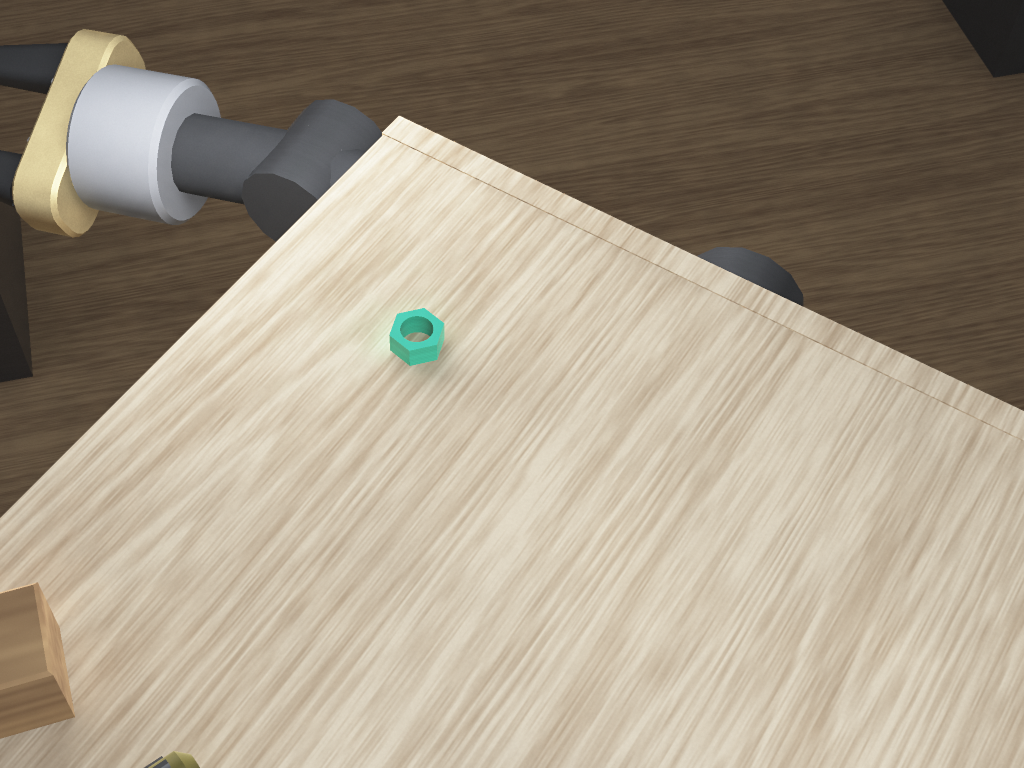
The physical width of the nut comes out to 1.4 cm.
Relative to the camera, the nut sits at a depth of 38.4 cm.
